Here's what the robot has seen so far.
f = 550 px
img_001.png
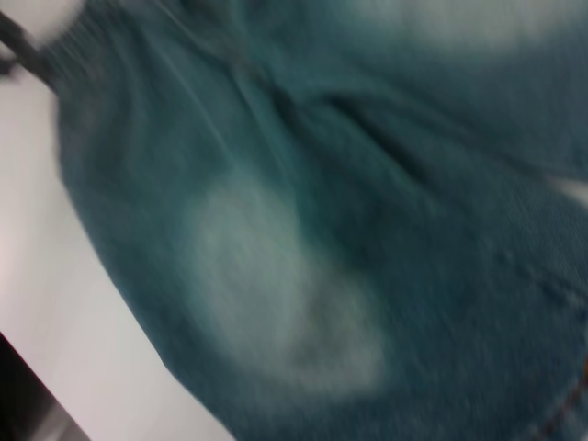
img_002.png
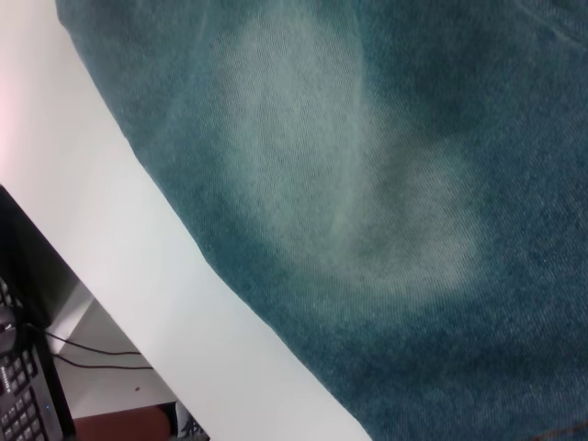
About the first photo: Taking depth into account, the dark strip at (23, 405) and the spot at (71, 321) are 38.9 centimeters apart.
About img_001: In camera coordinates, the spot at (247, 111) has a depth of 37.4 centimeters.
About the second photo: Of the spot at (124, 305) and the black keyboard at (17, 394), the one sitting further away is the black keyboard at (17, 394).
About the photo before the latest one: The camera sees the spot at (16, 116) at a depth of 54.3 centimeters.
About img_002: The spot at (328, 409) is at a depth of 25.1 centimeters.
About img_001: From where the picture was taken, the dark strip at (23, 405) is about 72.1 centimeters away.
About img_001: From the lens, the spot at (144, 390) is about 36.2 centimeters away.
